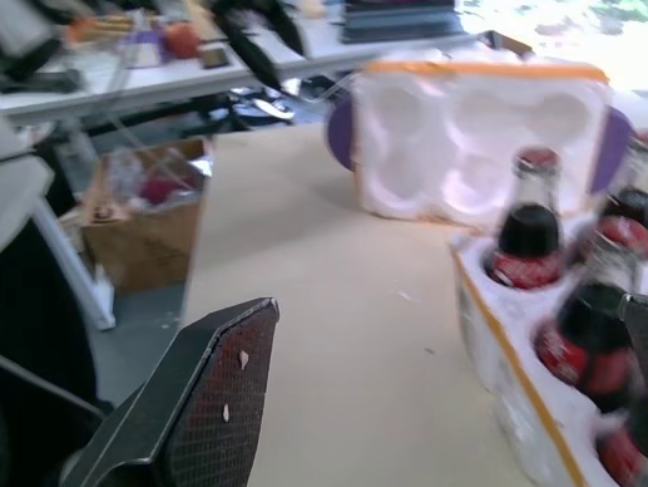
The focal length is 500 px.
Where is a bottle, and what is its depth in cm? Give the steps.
Position in the image: (527, 261)
Opposite edges: (521, 288), (553, 151)
Span in the image = √((553 − 521)² + (288 − 151)²) = 141 px
Actual span ≈ 9.7 cm
Depth = focal length × actual span ÷ span in the image = 500 × 9.7 ÷ 141 = 34.4 cm
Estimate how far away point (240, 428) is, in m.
0.078
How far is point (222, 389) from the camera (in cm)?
7.1
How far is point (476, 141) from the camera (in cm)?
51.9
